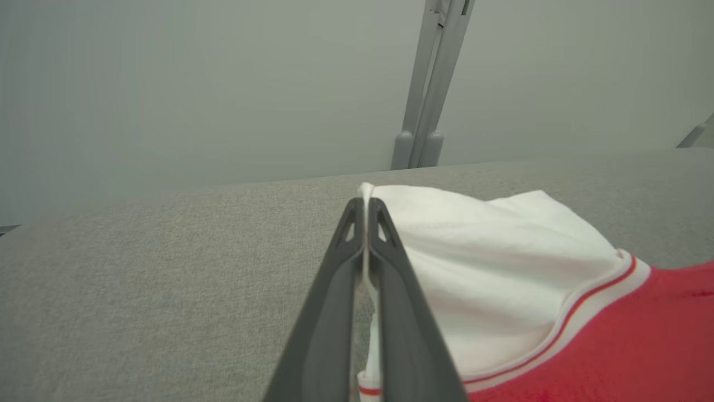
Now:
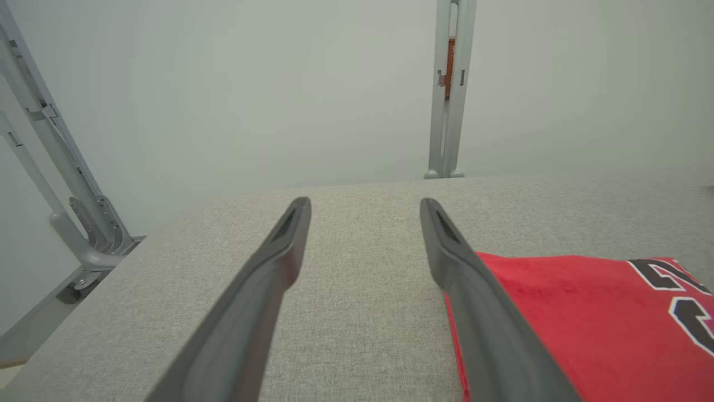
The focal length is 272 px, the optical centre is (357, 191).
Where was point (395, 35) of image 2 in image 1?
out of view
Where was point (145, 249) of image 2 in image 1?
out of view
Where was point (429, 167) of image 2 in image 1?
[403, 128]
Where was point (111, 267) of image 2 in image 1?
out of view
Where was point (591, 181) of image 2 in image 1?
[645, 185]
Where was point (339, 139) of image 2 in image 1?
[280, 83]
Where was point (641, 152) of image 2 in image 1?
[622, 116]
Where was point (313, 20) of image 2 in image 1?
out of view
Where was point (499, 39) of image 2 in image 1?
out of view
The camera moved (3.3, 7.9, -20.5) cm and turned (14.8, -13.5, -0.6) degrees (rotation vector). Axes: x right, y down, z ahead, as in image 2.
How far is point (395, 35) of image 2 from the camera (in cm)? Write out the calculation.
Same point in image 1: out of view, so can't triangulate
Depth by eye ≈ 61.1 cm
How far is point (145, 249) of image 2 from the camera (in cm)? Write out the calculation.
Same point in image 1: out of view, so can't triangulate
Depth by eye ≈ 36.5 cm
